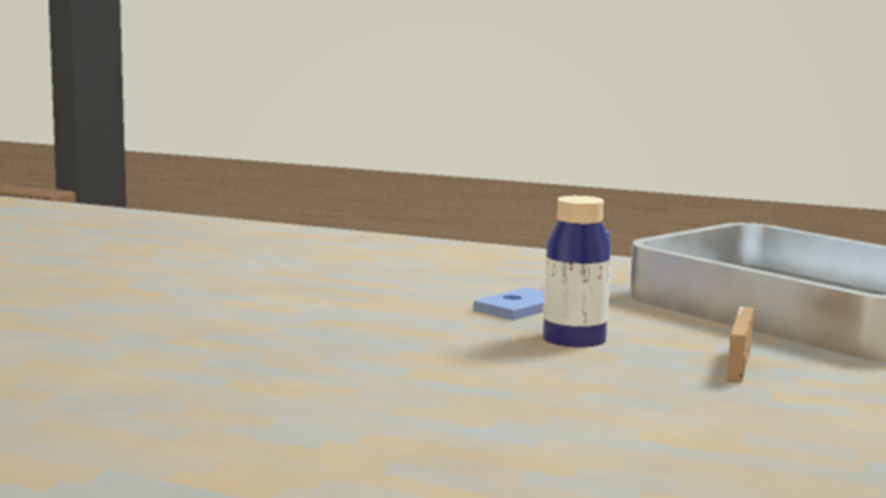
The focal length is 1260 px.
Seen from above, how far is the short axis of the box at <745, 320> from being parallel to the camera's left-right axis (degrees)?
17 deg.
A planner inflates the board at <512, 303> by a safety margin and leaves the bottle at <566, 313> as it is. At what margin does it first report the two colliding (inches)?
1.5 inches.
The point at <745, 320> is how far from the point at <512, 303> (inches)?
7.2 inches.
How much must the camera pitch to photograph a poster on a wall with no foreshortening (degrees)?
12 deg.
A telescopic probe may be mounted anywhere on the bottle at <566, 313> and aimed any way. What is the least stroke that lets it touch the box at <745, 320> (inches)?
3.3 inches.
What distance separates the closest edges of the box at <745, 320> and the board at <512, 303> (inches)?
5.9 inches.
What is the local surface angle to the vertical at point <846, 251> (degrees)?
0 deg.
